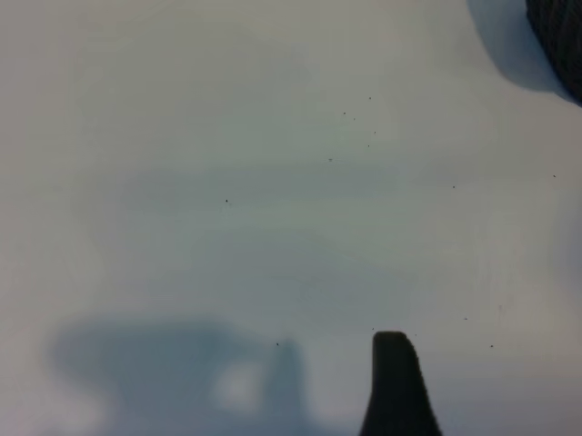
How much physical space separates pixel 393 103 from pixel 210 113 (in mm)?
143

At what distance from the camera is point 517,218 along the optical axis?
0.335 m

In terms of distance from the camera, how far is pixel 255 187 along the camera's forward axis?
337mm

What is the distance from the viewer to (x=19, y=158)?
0.341 meters

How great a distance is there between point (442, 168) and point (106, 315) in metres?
0.252

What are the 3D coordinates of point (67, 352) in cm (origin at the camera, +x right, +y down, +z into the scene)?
(-14.0, 9.0, 28.9)

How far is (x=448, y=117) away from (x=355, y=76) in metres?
0.081

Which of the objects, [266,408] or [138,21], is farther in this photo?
[138,21]

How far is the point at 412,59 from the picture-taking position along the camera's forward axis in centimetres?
39.1

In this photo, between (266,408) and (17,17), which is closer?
(266,408)

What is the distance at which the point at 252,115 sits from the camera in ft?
1.187

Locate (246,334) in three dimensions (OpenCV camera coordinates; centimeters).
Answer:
(-3.1, 8.1, 29.7)

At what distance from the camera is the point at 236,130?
0.356 m

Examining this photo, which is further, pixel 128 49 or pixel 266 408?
pixel 128 49

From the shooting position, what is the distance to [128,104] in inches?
14.27

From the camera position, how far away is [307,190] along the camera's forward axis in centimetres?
33.7

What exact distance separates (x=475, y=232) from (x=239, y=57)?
227 mm

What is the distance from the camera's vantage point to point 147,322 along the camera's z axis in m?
0.298

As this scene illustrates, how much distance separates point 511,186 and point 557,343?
4.37 inches

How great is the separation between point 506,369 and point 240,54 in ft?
0.987

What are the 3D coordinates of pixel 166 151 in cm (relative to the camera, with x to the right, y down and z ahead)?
(-9.6, -4.0, 34.7)
